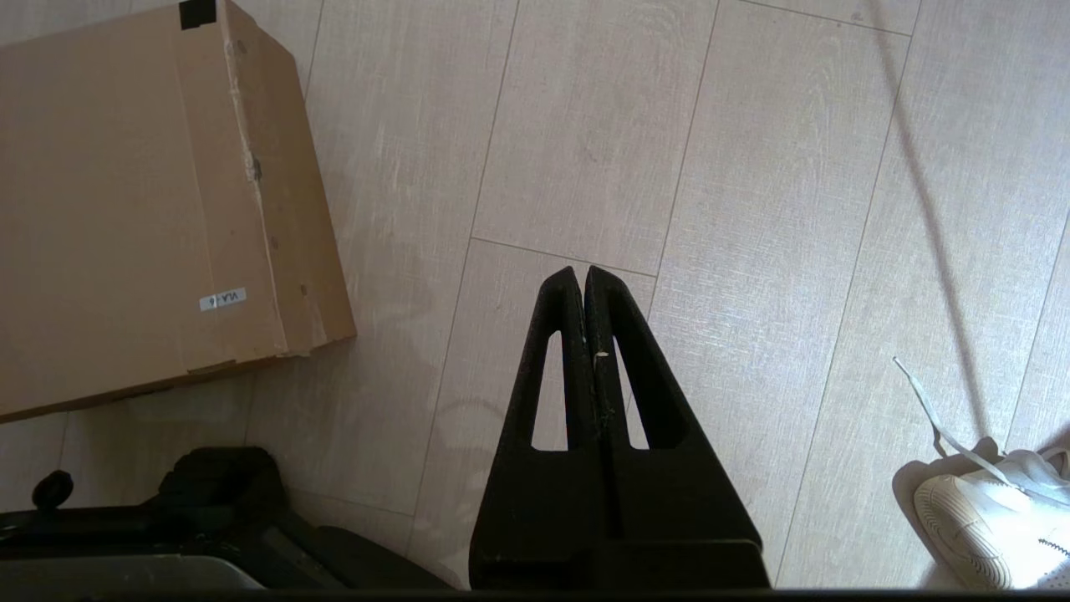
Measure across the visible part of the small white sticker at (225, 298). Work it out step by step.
Physical size: about 4.3 cm
Endpoints: (200, 305), (245, 293)
Apparent size = sqrt((245 - 200)^2 + (305 - 293)^2) = 47 px
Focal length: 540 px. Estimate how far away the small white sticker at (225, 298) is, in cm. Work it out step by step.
Depth = focal length * physical size / apparent size = 540 * 4.3 / 47 = 49.4 cm
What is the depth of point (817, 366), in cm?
58.4
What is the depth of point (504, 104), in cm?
59.7
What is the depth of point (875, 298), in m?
0.58
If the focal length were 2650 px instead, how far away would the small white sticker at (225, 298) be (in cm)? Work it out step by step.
Depth = focal length * physical size / apparent size = 2650 * 4.3 / 47 = 242.4 cm
